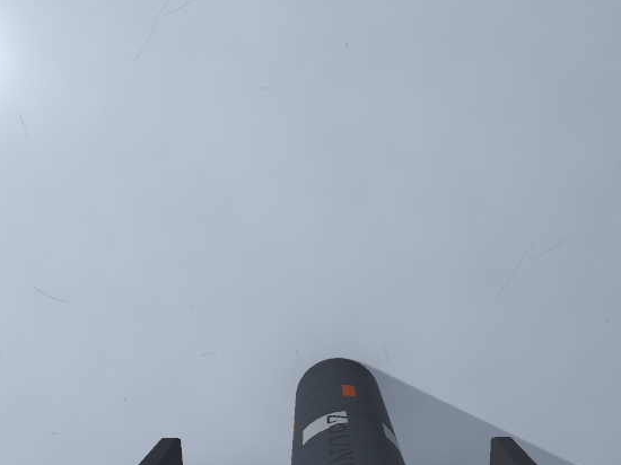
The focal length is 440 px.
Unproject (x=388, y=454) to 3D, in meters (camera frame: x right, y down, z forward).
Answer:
(0.033, 0.092, 0.177)

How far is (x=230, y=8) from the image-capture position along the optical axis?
25.2 centimetres

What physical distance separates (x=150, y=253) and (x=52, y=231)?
59mm

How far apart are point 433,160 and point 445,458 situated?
0.631 feet

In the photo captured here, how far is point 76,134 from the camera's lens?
0.259 m

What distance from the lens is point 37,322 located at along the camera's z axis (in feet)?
0.885

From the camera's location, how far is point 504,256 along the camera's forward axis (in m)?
0.266

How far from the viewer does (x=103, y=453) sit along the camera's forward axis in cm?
27.9

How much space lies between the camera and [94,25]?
253 mm

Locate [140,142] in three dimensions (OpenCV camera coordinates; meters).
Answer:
(-0.098, -0.052, 0.259)

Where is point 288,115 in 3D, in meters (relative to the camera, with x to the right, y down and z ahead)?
(-0.013, -0.067, 0.257)

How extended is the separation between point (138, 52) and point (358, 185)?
145 millimetres

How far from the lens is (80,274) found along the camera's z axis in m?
0.267

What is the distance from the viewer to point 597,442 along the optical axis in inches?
10.96

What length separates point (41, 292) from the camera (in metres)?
0.268

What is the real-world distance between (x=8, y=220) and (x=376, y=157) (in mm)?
222
